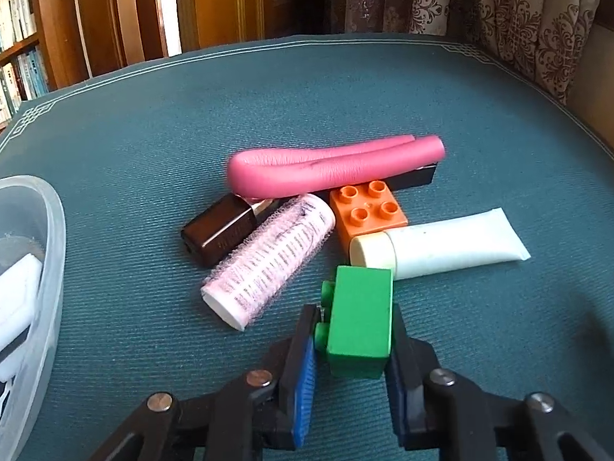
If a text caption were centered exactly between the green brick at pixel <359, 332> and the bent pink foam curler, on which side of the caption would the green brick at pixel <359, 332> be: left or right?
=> right
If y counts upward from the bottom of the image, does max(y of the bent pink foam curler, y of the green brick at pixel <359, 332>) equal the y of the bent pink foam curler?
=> yes
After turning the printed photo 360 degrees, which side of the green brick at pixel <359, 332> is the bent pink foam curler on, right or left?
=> left
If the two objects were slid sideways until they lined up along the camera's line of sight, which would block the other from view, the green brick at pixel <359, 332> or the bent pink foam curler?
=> the green brick
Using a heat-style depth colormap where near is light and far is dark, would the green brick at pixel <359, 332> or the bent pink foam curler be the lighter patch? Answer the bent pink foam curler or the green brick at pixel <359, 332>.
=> the green brick
